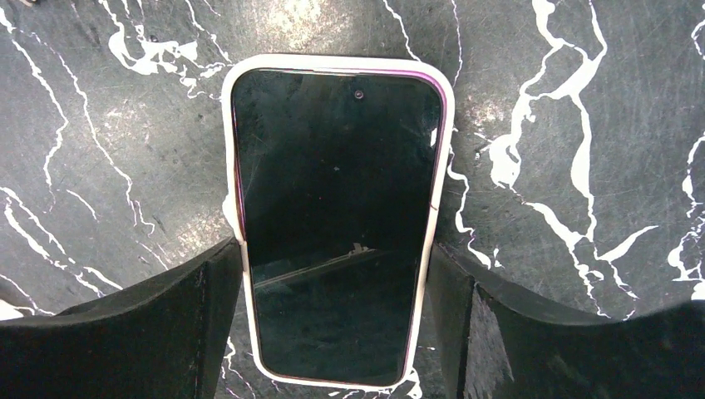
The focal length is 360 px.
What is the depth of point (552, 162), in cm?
13.2
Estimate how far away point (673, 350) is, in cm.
3.9
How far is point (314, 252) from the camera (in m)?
0.143
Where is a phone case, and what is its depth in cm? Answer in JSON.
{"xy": [329, 64], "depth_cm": 11.3}
